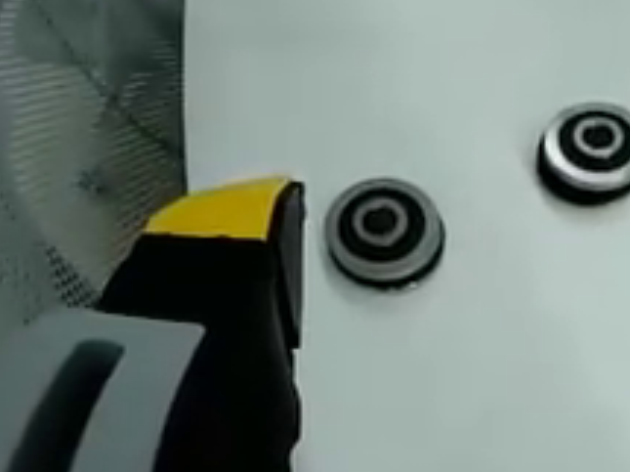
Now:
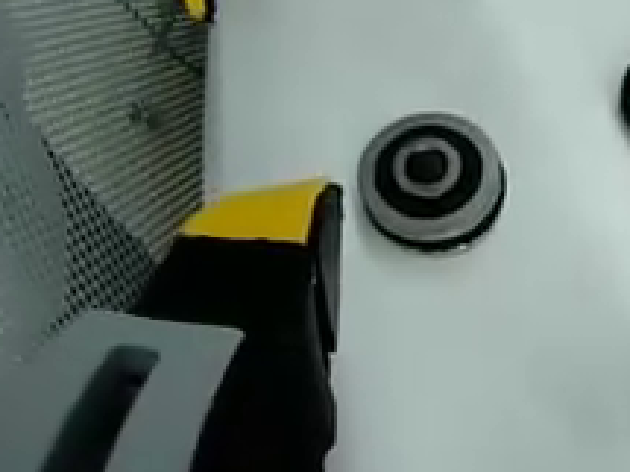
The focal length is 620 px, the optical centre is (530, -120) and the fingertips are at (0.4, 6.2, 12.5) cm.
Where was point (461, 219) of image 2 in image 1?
[409, 262]
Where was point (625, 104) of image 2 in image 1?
[540, 166]
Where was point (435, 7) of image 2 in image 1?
[375, 82]
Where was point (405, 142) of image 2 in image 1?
[362, 202]
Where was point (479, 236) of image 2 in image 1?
[425, 275]
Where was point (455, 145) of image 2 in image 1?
[402, 203]
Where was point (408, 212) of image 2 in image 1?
[366, 256]
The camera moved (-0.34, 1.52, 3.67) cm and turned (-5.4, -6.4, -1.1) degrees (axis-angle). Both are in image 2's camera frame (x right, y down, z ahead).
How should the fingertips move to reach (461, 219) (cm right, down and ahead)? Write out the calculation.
Same point in image 1: (409, 262)
Lens distortion: too large to triangulate
Depth ≈ 15.1 cm
Right of the camera ≈ -1.9 cm
Down from the camera ≈ 9.3 cm
Offset = (right, down, depth) - fingertips = (-1.9, 9.3, 15.1) - (0.4, 6.2, 12.5) = (-2.3, 3.1, 2.6) cm
Would closing now pinch that exact spot? no
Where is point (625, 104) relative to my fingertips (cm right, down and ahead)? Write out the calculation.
Same point in image 1: (540, 166)
Lens distortion: too large to triangulate
Depth ≈ 19.4 cm
Right of the camera ≈ 3.1 cm
Down from the camera ≈ 7.4 cm
Offset = (right, down, depth) - fingertips = (3.1, 7.4, 19.4) - (0.4, 6.2, 12.5) = (2.7, 1.2, 6.9) cm
Would closing now pinch that exact spot? no
